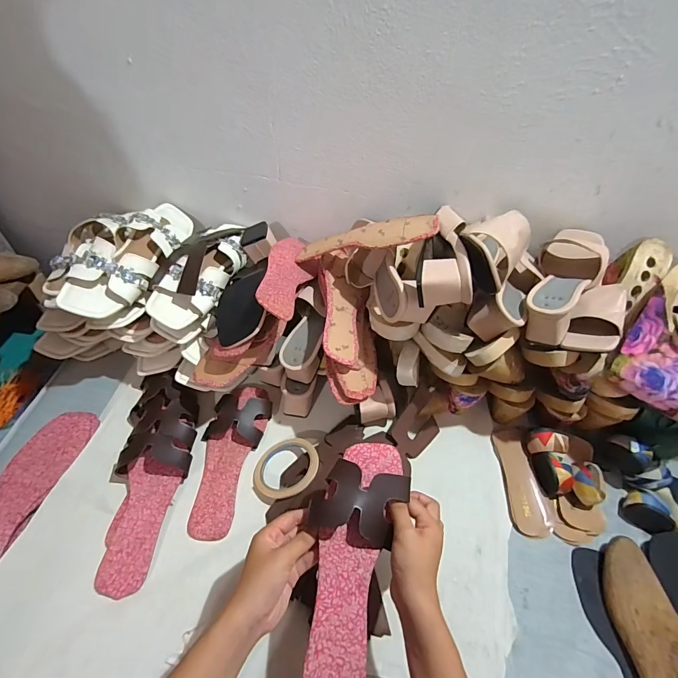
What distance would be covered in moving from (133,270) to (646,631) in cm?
83.1

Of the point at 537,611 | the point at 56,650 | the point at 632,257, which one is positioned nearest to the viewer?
the point at 56,650

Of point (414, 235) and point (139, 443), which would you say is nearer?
point (414, 235)

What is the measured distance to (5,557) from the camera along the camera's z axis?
0.466 metres

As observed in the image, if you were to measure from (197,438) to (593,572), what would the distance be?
0.615m

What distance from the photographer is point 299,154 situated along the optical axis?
59.8 cm

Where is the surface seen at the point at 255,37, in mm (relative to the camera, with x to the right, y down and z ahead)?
(-110, -396, 488)

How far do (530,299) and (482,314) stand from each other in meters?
0.065

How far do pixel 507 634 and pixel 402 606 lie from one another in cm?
23.0

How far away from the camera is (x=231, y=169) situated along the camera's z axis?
63.1 centimetres

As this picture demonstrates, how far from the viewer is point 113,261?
1.766ft

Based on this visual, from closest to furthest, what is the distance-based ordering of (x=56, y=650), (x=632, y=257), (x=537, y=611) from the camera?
(x=56, y=650), (x=537, y=611), (x=632, y=257)

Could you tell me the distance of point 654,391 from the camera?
0.509m

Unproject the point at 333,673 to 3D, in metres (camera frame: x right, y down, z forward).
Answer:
(-0.005, 0.312, 0.349)

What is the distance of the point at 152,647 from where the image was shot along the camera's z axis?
0.439m

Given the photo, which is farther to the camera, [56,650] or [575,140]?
[575,140]

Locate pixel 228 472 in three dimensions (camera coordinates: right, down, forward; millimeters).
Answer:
(-170, 205, 573)

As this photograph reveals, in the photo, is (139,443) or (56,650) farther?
(139,443)

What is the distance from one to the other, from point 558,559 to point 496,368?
29.7 centimetres

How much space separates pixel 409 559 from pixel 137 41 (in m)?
0.725

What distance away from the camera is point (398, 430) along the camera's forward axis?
0.612 metres

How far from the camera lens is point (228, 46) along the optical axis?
0.503 metres

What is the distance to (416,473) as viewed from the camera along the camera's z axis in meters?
0.594
